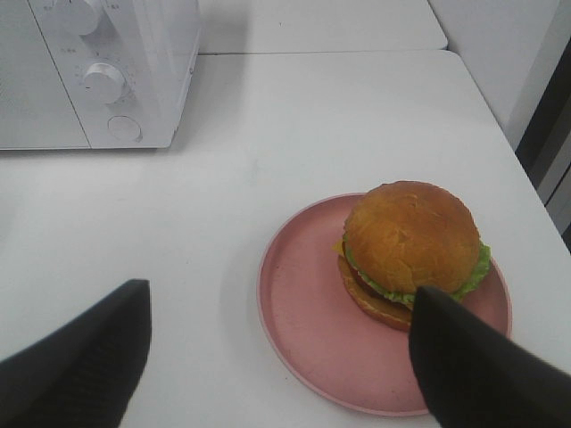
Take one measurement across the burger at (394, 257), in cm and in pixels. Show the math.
Real size ~ 11.8 cm
Edges: (344, 286), (471, 213)
Size in pixels = sqrt((471 - 344)**2 + (286 - 213)**2) = 146 px
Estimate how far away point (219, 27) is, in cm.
76.1
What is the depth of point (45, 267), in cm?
42.8
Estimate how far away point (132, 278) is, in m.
0.417
